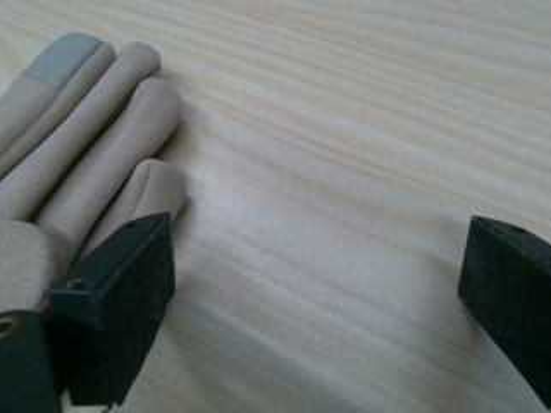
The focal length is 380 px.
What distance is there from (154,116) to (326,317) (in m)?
0.08

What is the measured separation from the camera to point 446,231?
0.11 metres

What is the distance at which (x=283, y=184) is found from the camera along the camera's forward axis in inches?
4.74

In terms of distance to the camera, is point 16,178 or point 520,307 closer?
point 520,307

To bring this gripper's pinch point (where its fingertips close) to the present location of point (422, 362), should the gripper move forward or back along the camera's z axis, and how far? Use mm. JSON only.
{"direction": "back", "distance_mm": 18}

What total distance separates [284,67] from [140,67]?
2.11 inches

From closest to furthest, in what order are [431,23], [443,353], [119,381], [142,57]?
[119,381], [443,353], [142,57], [431,23]

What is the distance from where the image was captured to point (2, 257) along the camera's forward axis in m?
0.09

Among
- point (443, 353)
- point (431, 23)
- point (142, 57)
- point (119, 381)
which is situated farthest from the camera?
point (431, 23)

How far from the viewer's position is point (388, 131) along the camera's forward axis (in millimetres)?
130

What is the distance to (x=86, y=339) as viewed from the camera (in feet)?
0.19

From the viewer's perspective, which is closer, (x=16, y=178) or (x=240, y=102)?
(x=16, y=178)

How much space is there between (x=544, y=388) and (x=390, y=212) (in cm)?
5.9

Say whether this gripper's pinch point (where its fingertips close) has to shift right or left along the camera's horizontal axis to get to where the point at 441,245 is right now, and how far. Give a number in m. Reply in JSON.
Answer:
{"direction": "right", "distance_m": 0.039}

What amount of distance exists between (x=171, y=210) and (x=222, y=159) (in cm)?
2.5

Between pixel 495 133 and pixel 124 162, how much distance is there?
12.3cm

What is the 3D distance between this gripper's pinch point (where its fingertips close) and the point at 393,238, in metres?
0.03

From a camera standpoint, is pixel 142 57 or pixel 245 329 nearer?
pixel 245 329

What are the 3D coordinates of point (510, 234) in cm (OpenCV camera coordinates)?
(4.8, 0.6, 7.6)

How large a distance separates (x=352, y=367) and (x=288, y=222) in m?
0.04

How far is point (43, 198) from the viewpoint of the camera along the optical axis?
107mm

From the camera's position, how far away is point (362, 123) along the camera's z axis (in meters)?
0.13

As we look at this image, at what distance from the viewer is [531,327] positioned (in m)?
0.07

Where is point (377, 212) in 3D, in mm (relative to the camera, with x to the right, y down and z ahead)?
(32, 2, 115)

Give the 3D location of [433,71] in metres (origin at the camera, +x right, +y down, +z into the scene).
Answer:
(0.061, -0.052, 0.143)

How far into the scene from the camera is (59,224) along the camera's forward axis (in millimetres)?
104

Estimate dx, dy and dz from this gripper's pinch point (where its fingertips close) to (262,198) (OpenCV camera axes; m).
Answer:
(-0.014, -0.009, 0.006)
